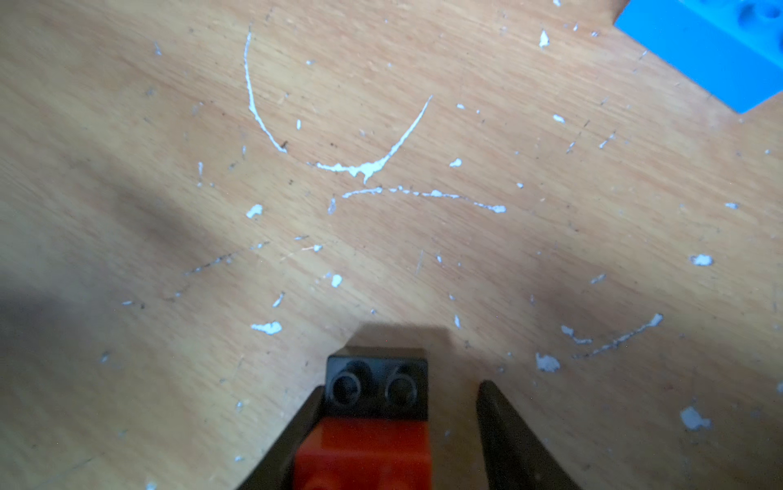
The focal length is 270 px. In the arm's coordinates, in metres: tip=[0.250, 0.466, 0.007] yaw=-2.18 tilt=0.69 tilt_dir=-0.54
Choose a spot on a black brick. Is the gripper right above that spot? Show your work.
Black brick: pixel (377, 387)
Spot straight below the gripper: (396, 399)
Error right in the image ≈ -0.006 m
Error up in the image ≈ 0.007 m
Image right, in the arm's axes = (cos(yaw), sin(yaw)) = (cos(-2.18), sin(-2.18)) = (-0.572, -0.820)
Image up, in the arm's axes = (-sin(yaw), cos(yaw)) = (0.820, -0.572)
Move = error right * image right + error up * image up = -0.006 * (-0.572, -0.820) + 0.007 * (0.820, -0.572) = (0.009, 0.001) m
Goal = tip + move = (0.250, 0.466) + (0.009, 0.001) = (0.259, 0.467) m
Length of the move = sqrt(0.009^2 + 0.001^2) = 0.009 m
Lined up (within 0.02 m)? 0.009 < 0.02, so yes
